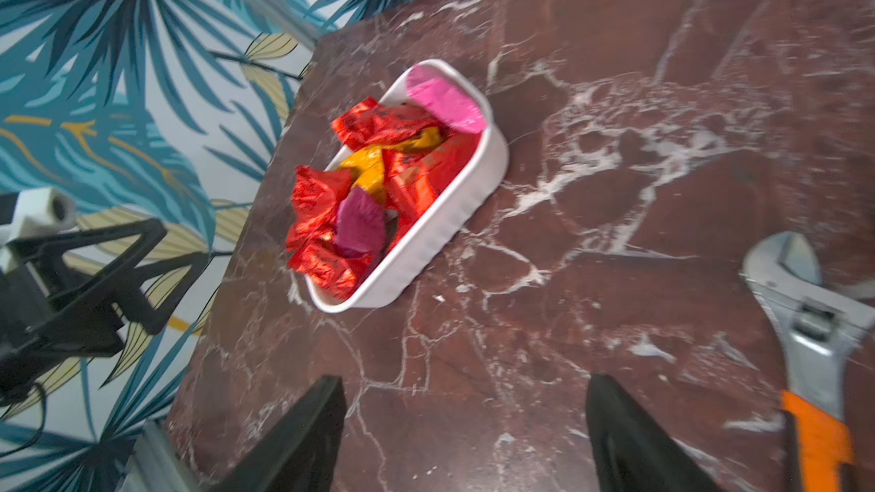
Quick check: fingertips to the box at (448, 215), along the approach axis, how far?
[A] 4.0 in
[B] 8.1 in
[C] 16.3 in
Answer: B
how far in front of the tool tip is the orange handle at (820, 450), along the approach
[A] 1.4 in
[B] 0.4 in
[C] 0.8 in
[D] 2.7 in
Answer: A
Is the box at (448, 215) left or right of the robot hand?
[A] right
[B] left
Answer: B
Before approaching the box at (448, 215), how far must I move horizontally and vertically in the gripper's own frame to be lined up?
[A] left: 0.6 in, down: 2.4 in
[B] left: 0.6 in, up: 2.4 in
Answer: A
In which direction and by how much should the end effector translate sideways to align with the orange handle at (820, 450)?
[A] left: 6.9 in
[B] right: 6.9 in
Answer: B
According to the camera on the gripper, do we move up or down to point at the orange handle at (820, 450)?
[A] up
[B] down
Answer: B
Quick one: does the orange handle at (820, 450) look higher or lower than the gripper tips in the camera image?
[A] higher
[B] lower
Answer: B
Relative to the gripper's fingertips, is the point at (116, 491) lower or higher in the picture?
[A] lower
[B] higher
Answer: A
